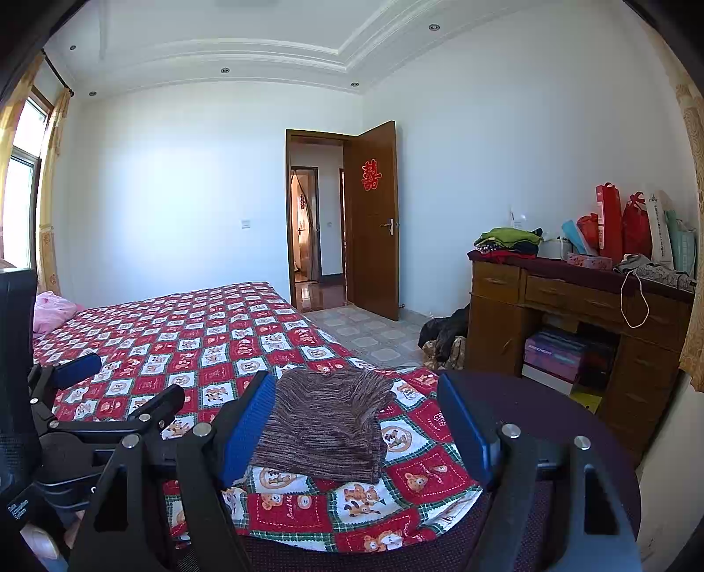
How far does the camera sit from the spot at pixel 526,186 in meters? I'd say 1.28m.
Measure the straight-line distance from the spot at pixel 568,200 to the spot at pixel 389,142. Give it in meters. I get 1.81m.
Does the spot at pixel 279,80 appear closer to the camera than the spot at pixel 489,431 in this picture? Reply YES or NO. NO
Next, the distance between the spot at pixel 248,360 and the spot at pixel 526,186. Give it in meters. It's about 1.68m.
